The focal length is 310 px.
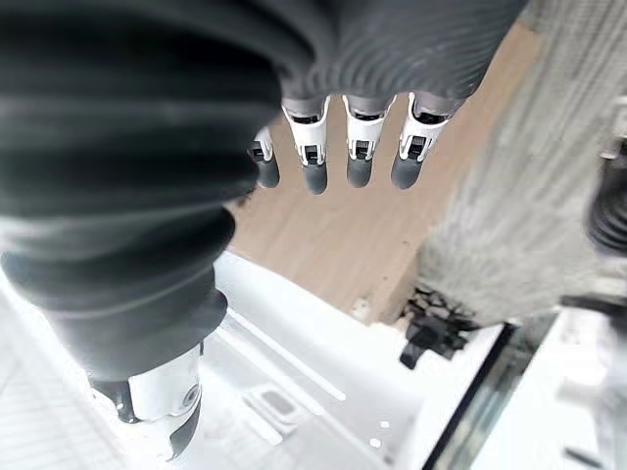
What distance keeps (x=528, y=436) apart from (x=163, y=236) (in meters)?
1.621

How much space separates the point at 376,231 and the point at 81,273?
56.5cm

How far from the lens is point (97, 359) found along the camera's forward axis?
0.394 ft

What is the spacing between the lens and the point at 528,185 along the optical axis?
44.68 inches

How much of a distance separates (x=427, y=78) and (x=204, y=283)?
0.344 feet

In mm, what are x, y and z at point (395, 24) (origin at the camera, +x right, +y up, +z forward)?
(22, 52, 71)

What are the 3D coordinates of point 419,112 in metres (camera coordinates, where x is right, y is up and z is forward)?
(0.052, 0.059, 0.132)

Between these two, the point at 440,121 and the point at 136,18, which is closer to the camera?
the point at 136,18

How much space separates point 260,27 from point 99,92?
32mm

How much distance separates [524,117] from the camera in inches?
35.87

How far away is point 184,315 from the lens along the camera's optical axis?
0.126 metres

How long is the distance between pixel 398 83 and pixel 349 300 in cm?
53.4

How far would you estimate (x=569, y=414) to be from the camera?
1058 millimetres

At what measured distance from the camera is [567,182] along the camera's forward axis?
1023mm

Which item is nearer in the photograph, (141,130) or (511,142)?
(141,130)

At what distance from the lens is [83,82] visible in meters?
0.050

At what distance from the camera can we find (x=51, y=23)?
0.045 meters

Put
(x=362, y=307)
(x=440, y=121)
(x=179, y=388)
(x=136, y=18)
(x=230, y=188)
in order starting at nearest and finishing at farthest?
(x=136, y=18), (x=230, y=188), (x=440, y=121), (x=179, y=388), (x=362, y=307)

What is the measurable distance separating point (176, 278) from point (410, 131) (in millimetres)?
131

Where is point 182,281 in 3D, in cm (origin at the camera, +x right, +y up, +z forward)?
(-4.2, -1.1, 11.0)

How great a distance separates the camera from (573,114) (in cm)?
81.5

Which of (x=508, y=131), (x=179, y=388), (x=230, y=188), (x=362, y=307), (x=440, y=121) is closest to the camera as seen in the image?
(x=230, y=188)
